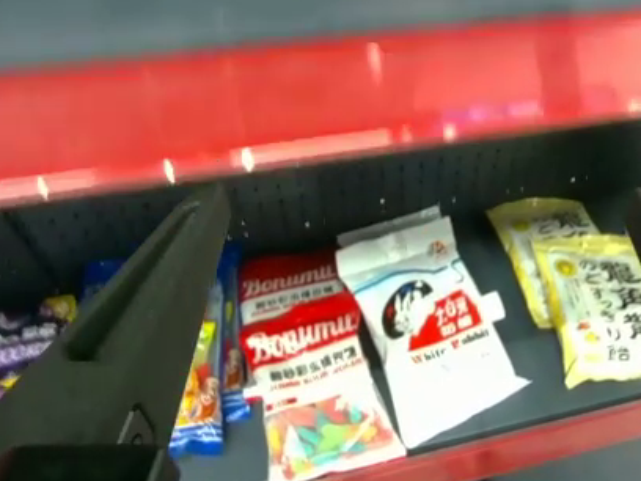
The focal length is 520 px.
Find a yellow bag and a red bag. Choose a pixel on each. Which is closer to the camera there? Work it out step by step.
Yellow bag: at (599, 296), depth ≈ 58.6 cm
Red bag: at (307, 360), depth ≈ 51.5 cm
Depths: 51.5 < 58.6
Closer to the camera: red bag
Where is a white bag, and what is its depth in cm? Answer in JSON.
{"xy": [417, 319], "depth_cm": 54.3}
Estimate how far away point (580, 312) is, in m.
0.569
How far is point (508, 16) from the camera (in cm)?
18.8
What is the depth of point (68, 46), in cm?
17.5
